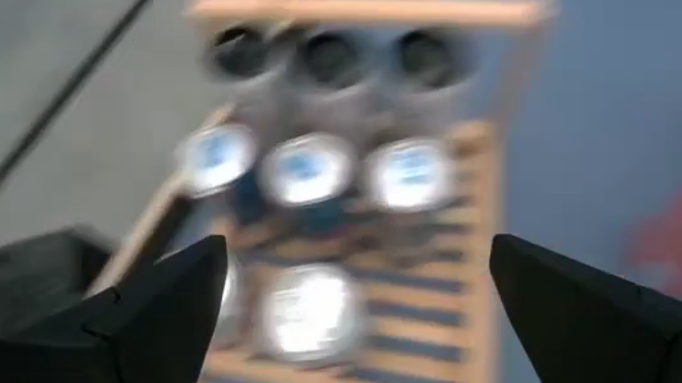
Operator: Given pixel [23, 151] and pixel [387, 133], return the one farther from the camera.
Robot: pixel [23, 151]
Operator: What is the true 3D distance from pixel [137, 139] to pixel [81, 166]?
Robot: about 0.23 meters
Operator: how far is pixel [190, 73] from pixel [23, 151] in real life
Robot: about 0.73 meters
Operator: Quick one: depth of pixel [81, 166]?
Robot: about 1.51 meters
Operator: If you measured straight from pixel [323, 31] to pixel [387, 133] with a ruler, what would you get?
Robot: about 0.09 meters
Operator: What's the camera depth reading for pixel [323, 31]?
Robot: about 0.30 meters
